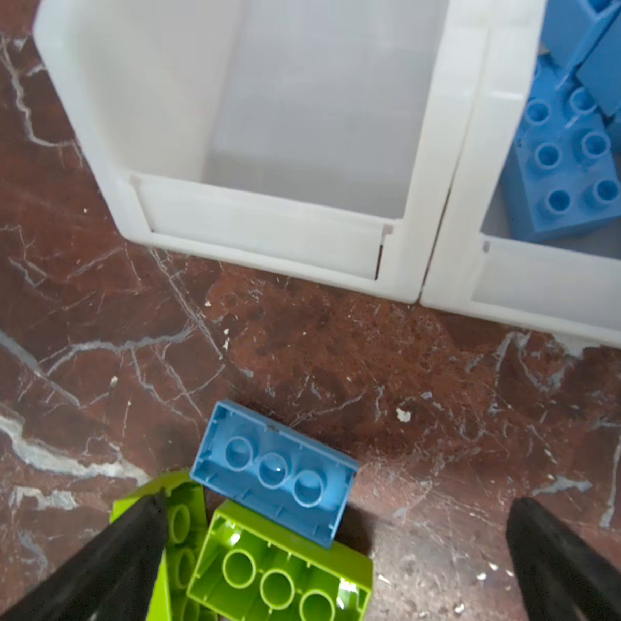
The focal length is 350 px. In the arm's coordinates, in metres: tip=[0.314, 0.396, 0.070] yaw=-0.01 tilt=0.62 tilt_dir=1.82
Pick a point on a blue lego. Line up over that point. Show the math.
Blue lego: at (260, 464)
Where the gripper would land: (349, 461)
Offset right in the picture ~ -0.037 m
Offset up in the picture ~ -0.001 m
Picture right, in the arm's axes = (cos(yaw), sin(yaw)) = (cos(-0.01), sin(-0.01)) = (1.000, -0.010)
Picture up, in the arm's axes = (-sin(yaw), cos(yaw)) = (0.010, 1.000)
Move = offset right * picture right + offset up * picture up = -0.037 * (1.000, -0.010) + (-0.001) * (0.010, 1.000) = (-0.037, -0.001) m
Goal = tip + move = (0.314, 0.396) + (-0.037, -0.001) = (0.277, 0.395) m
Distance to move = sqrt((-0.037)**2 + (-0.001)**2) = 0.037 m
Lined up before moving (within 0.02 m)? 0.037 >= 0.02, so no
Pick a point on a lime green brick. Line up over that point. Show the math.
Lime green brick: at (187, 542)
Where the gripper would land: (349, 461)
Offset right in the picture ~ -0.066 m
Offset up in the picture ~ -0.030 m
Picture right, in the arm's axes = (cos(yaw), sin(yaw)) = (cos(-0.01), sin(-0.01)) = (1.000, -0.010)
Picture up, in the arm's axes = (-sin(yaw), cos(yaw)) = (0.010, 1.000)
Move = offset right * picture right + offset up * picture up = -0.066 * (1.000, -0.010) + (-0.030) * (0.010, 1.000) = (-0.066, -0.029) m
Goal = tip + move = (0.314, 0.396) + (-0.066, -0.029) = (0.248, 0.367) m
Distance to move = sqrt((-0.066)**2 + (-0.029)**2) = 0.072 m
Lined up before moving (within 0.02 m)? 0.072 >= 0.02, so no
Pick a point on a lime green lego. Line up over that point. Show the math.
Lime green lego: at (263, 576)
Where the gripper would land: (349, 461)
Offset right in the picture ~ -0.031 m
Offset up in the picture ~ -0.035 m
Picture right, in the arm's axes = (cos(yaw), sin(yaw)) = (cos(-0.01), sin(-0.01)) = (1.000, -0.010)
Picture up, in the arm's axes = (-sin(yaw), cos(yaw)) = (0.010, 1.000)
Move = offset right * picture right + offset up * picture up = -0.031 * (1.000, -0.010) + (-0.035) * (0.010, 1.000) = (-0.031, -0.035) m
Goal = tip + move = (0.314, 0.396) + (-0.031, -0.035) = (0.283, 0.361) m
Distance to move = sqrt((-0.031)**2 + (-0.035)**2) = 0.047 m
Lined up before moving (within 0.02 m)? 0.047 >= 0.02, so no
